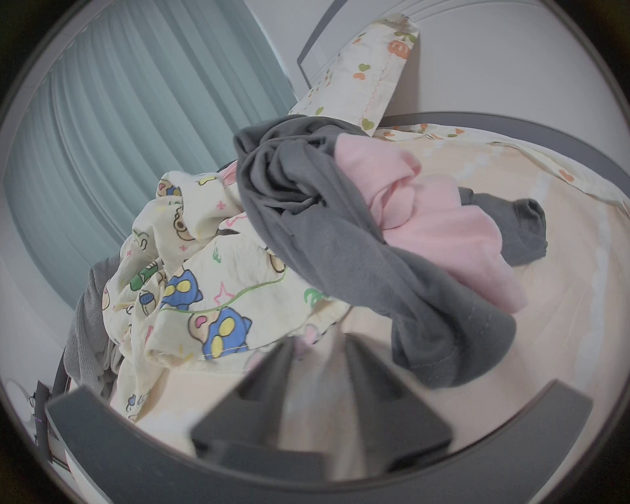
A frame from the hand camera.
| depth separation the point at <216, 383> to the point at <322, 122> | 4cm |
| farther one between the point at <163, 232> and the point at <279, 173> | the point at <163, 232> |
| the point at <165, 230> depth | 13cm |
| distant one of the point at <371, 131>, the point at <221, 143> | the point at <221, 143> |
| spatial distance the point at <279, 173> to the point at <221, 143> | 123cm |
